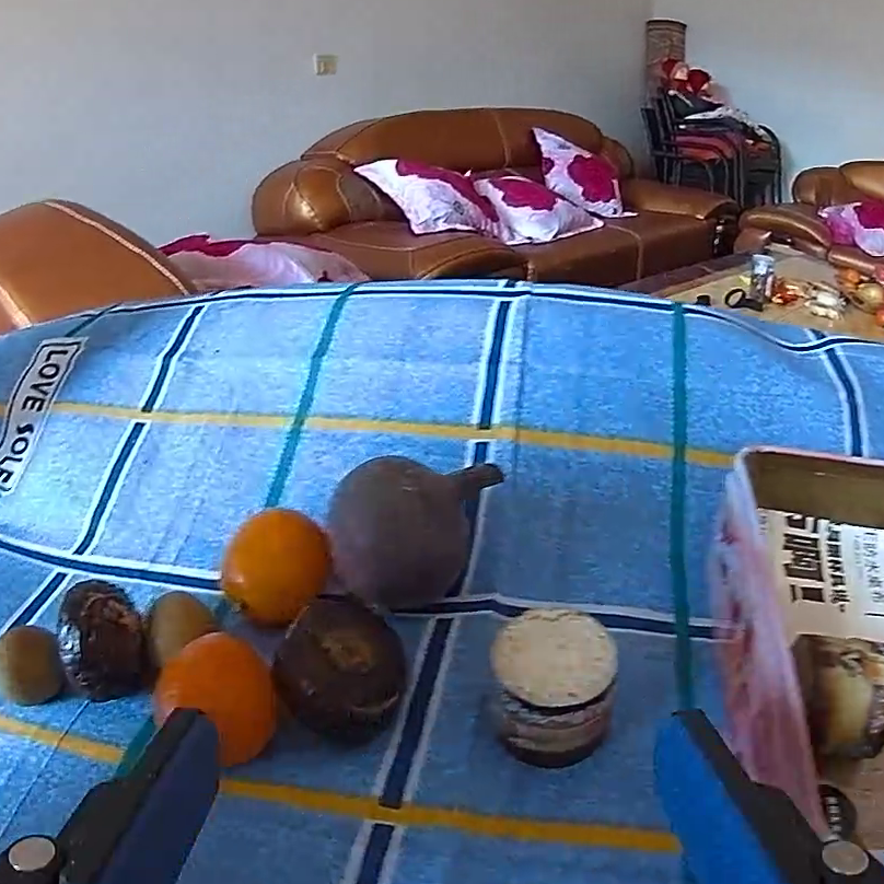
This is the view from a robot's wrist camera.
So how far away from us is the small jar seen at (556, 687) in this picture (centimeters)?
15.8 cm.
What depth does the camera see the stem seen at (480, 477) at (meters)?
0.208 m.
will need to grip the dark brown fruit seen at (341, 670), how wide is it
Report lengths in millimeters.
36 mm.
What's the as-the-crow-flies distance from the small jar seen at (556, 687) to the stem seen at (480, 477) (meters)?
0.075 m.
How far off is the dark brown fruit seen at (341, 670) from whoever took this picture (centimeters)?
17.5 cm.
